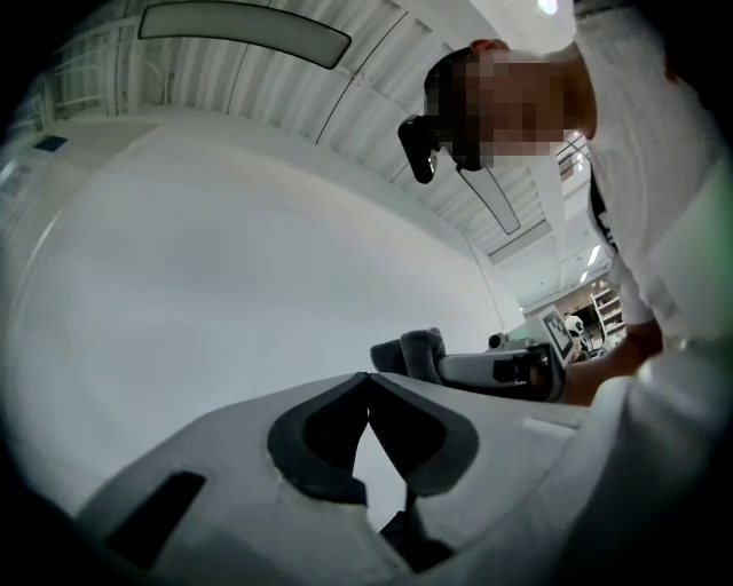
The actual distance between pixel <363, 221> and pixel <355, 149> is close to 80.9 centimetres.
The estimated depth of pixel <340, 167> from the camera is 104.4 centimetres.
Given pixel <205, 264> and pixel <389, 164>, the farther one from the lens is pixel <389, 164>.
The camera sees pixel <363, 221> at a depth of 87.6 centimetres.
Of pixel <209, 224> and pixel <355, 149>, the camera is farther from pixel <355, 149>.
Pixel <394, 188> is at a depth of 139.5 centimetres.
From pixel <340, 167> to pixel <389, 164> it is 49.9 centimetres.
